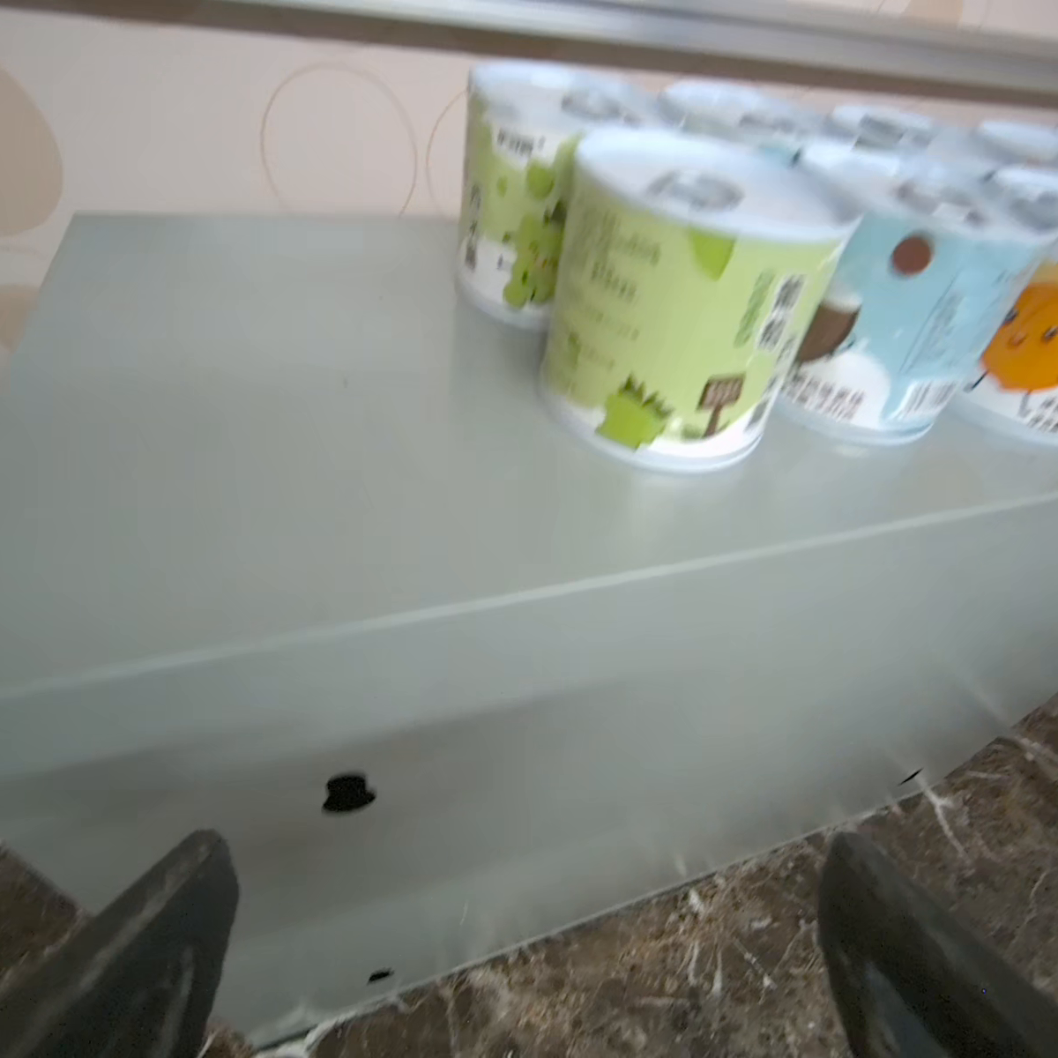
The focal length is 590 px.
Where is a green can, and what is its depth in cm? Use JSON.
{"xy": [705, 236], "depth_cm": 13.2}
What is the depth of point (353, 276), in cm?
22.4
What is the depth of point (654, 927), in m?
0.405
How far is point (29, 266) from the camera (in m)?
0.406
